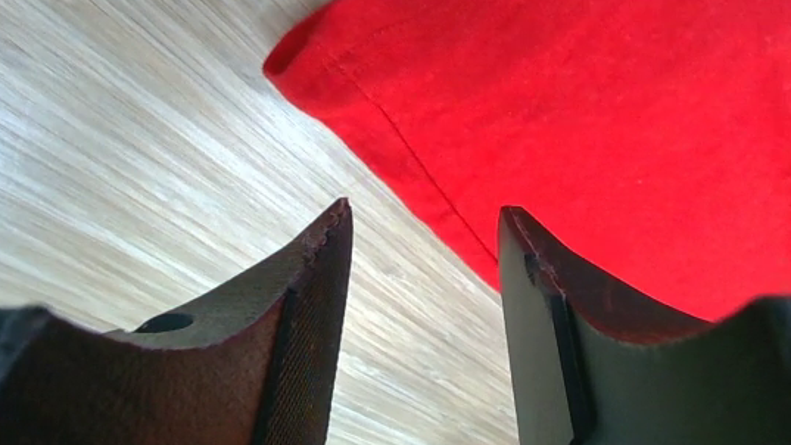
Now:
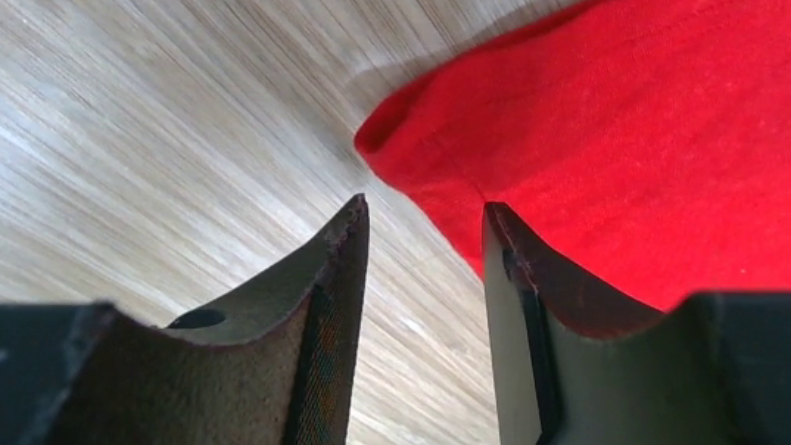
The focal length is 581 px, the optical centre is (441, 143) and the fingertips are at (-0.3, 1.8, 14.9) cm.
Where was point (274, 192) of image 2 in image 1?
[202, 126]
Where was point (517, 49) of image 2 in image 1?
out of view
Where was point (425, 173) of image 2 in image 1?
[333, 98]
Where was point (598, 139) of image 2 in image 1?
[485, 59]
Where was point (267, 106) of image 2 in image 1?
[184, 44]
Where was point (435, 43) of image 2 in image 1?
out of view
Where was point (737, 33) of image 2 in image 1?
out of view
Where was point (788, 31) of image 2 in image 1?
out of view
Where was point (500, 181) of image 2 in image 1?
[402, 104]
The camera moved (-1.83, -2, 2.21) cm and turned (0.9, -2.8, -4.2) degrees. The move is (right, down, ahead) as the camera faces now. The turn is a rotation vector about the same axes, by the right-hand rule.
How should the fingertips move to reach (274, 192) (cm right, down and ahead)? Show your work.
Match in image 1: (202, 126)
Lens distortion: small
Corrected for the turn = (202, 126) rotated by (-0.9, 2.8, 4.2) degrees = (236, 119)
Shift in y = 119 - 192 = -73 px
Pixels from centre = 119 - 143 = -24 px
Depth = (focal length * move down - pixels from centre * move ahead) / shift = (581 * (-2) - (-24) * 2.21) / (-73) = (-1162 - (-53.04)) / (-73) = -1108.96 / (-73) = 15.2 cm
Right of the camera = (x - centre x) * depth / focal length = (274 - 441) * 15.2 / 581 = -4.4 cm
Down from the camera = (y - centre y) * depth / focal length = (192 - 143) * 15.2 / 581 = 1.3 cm
From the fingertips = (right, down, depth) - fingertips = (-4.4, 1.3, 15.2) - (-0.3, 1.8, 14.9) = (-4.1, -0.5, 0.3) cm
Is that point where the fingertips would close? maybe
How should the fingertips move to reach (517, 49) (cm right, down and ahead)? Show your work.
Match in image 1: out of view, so can't triangulate
Depth by eye ~ 12.9 cm
Right of the camera = (x - centre x) * depth / focal length = (517 - 441) * 12.9 / 581 = 1.7 cm
Down from the camera = (y - centre y) * depth / focal length = (49 - 143) * 12.9 / 581 = -2.1 cm
From the fingertips = (right, down, depth) - fingertips = (1.7, -2.1, 12.9) - (-0.3, 1.8, 14.9) = (2.0, -3.9, -2.0) cm
Is that point where the fingertips would close? no
